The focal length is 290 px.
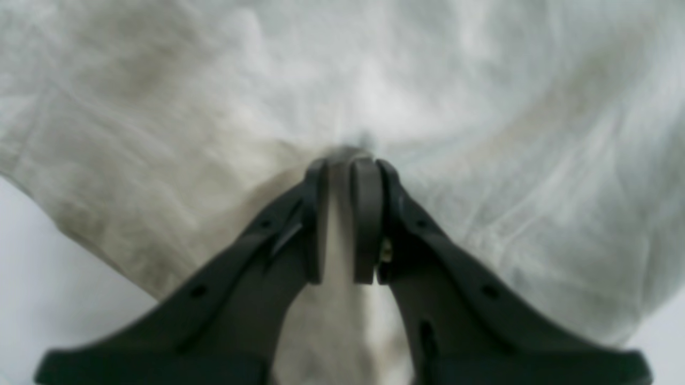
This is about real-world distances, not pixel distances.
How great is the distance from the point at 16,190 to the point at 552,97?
0.830 ft

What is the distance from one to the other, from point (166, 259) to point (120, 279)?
1.33 inches

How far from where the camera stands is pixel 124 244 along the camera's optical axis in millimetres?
145

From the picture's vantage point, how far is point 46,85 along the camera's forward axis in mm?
127

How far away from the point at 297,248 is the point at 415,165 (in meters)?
0.060

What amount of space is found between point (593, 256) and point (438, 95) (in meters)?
0.093

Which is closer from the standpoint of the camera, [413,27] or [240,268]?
[240,268]

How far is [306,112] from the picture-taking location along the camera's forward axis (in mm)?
122

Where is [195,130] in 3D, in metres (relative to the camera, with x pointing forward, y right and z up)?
(0.127, -0.067, 0.029)

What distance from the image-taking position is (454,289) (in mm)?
63

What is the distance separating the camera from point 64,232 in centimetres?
14.9

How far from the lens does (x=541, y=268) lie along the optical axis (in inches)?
4.82

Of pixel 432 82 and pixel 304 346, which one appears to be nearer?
pixel 432 82

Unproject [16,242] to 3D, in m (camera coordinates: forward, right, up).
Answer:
(0.157, -0.184, -0.026)

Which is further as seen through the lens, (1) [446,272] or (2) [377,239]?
(2) [377,239]

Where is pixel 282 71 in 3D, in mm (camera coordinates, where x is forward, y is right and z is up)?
(117, -26, 50)

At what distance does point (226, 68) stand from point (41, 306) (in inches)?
7.45

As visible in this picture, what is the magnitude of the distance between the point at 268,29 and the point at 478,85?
83 mm

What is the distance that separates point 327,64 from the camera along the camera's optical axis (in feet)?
0.377

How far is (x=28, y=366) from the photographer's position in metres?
0.202

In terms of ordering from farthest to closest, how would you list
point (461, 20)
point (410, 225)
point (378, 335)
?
1. point (378, 335)
2. point (461, 20)
3. point (410, 225)

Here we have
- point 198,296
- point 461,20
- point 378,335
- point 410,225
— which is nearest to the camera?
point 198,296

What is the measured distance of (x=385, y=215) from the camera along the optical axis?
0.093 m
